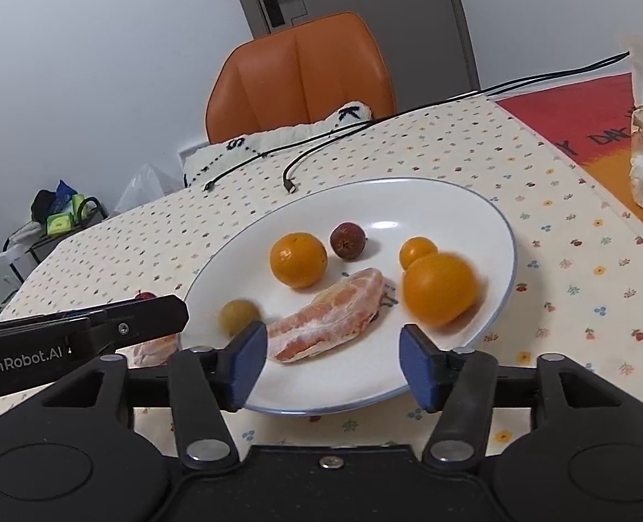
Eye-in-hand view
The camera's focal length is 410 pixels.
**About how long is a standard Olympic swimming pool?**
An Olympic swimming pool is 50 metres long.

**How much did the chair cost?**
Can't tell from the photo

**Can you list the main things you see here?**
Plate, round fruits, pinkish item, table, chair, cables, gripper

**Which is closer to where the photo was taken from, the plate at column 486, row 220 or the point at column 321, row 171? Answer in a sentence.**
Of the plate at column 486, row 220 and the point at column 321, row 171, the lower depth value goes to the plate at column 486, row 220.

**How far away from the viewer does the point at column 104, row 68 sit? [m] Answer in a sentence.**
The scene depth at the point at column 104, row 68 is 1.53 m.

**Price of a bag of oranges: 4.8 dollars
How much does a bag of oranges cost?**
A bag of oranges costs 4.8 dollars.

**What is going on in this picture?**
A black robotic gripper reaches towards a white plate holding several round fruits and a pinkish item on a patterned tablecloth, with a chair behind the table.

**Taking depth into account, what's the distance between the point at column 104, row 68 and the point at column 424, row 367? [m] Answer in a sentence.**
The segment joining the point at column 104, row 68 and the point at column 424, row 367 has a length of 1.95 m.

